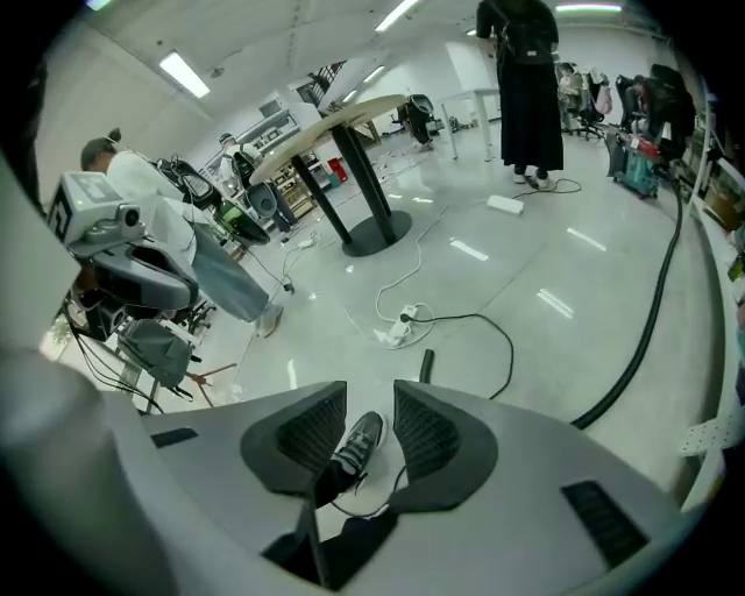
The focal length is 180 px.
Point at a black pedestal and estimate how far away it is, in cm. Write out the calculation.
Location: (368, 241)
Opposite edges: (344, 249), (410, 216)
Apparent span = √((410 - 344)² + (249 - 216)²) = 74 px
Real span ≈ 57.1 cm
Distance = focal length · real span / apparent span = 180 · 57.1 / 74 = 138.9 cm
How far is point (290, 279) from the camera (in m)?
1.48
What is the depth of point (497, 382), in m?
0.45
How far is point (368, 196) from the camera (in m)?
0.95
